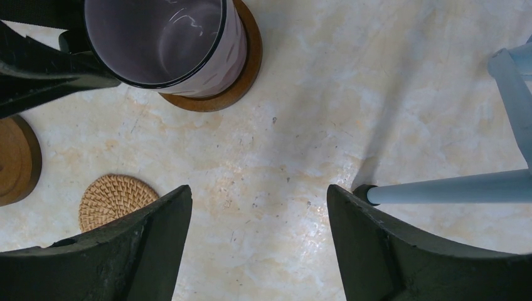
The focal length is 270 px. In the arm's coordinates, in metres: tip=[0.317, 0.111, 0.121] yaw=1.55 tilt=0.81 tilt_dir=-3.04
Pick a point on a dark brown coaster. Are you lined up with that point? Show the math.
Dark brown coaster: at (241, 75)
Going straight down, the gripper lands at: (276, 167)
Offset right in the image ≈ -0.030 m
Offset up in the image ≈ 0.081 m
Image right, in the arm's axes = (cos(yaw), sin(yaw)) = (cos(1.55), sin(1.55)) = (0.021, 1.000)
Image up, in the arm's axes = (-sin(yaw), cos(yaw)) = (-1.000, 0.021)
Move = offset right * image right + offset up * image up = -0.030 * (0.021, 1.000) + 0.081 * (-1.000, 0.021) = (-0.082, -0.028) m
New position = tip + move = (0.317, 0.111) + (-0.082, -0.028) = (0.235, 0.083) m
Length of the move = sqrt((-0.082)^2 + (-0.028)^2) = 0.087 m
Lined up (within 0.02 m)? 0.087 >= 0.02, so no
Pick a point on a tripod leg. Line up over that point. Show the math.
Tripod leg: at (452, 187)
Going straight down, the gripper lands at: (276, 167)
Offset right in the image ≈ 0.098 m
Offset up in the image ≈ 0.004 m
Image right, in the arm's axes = (cos(yaw), sin(yaw)) = (cos(1.55), sin(1.55)) = (0.021, 1.000)
Image up, in the arm's axes = (-sin(yaw), cos(yaw)) = (-1.000, 0.021)
Move = offset right * image right + offset up * image up = 0.098 * (0.021, 1.000) + 0.004 * (-1.000, 0.021) = (-0.002, 0.098) m
New position = tip + move = (0.317, 0.111) + (-0.002, 0.098) = (0.315, 0.209) m
Length of the move = sqrt((-0.002)^2 + 0.098^2) = 0.098 m
Lined up before the move (within 0.02 m)? 0.098 >= 0.02, so no
